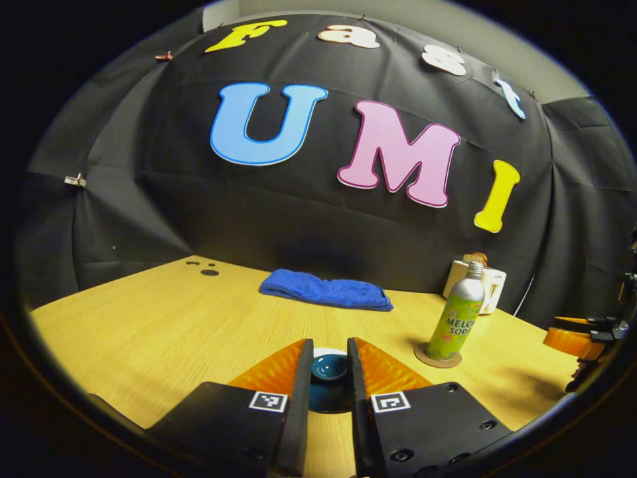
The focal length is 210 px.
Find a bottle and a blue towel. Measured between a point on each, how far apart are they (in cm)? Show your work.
Bottle: pixel (466, 297), depth: about 24.5 cm
Blue towel: pixel (350, 294), depth: about 53.3 cm
Gap in the image plane: about 15.5 cm
Depth gap = 53.3 - 24.5 = 28.8 cm
Total distance = sqrt(gap in the image plane^2 + depth gap^2) = sqrt(15.5^2 + 28.8^2) = 32.7 cm
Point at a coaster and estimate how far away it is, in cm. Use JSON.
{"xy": [445, 364], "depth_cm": 24.2}
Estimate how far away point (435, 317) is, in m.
0.465
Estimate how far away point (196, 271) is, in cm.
49.8
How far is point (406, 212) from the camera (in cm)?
58.9
